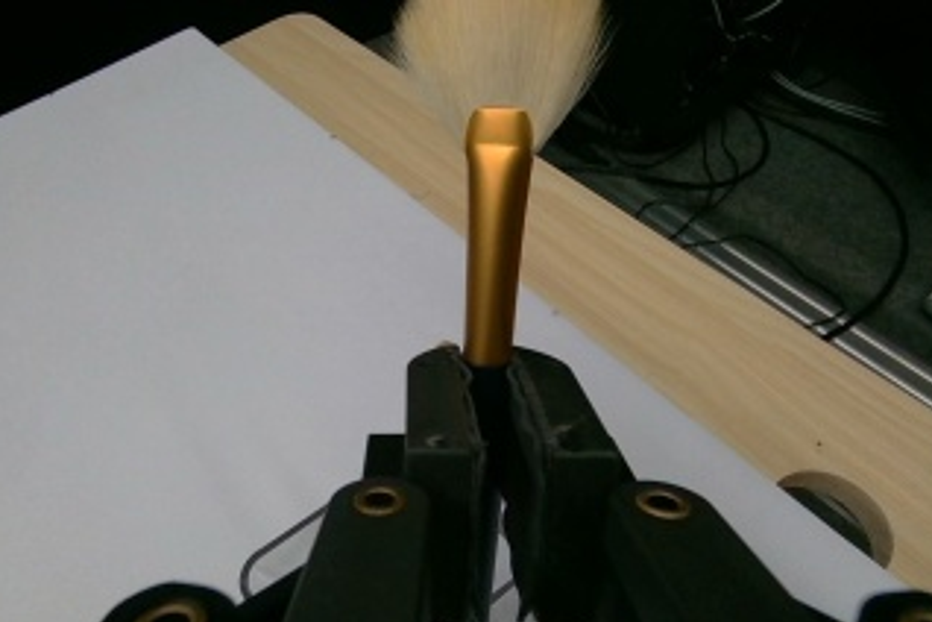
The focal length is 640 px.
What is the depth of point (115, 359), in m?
0.329
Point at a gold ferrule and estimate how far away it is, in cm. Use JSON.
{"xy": [499, 127], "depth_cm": 8.4}
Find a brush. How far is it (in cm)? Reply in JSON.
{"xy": [499, 57], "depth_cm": 8.5}
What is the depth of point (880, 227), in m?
1.256
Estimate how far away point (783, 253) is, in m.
1.244
